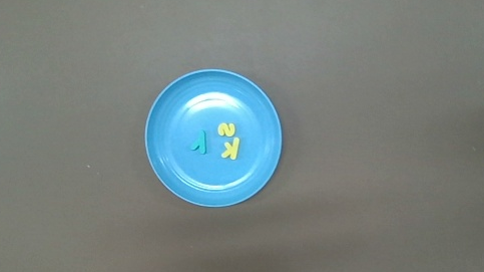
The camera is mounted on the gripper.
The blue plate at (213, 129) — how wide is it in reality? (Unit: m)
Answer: 0.20
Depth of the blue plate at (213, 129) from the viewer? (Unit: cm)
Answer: 58
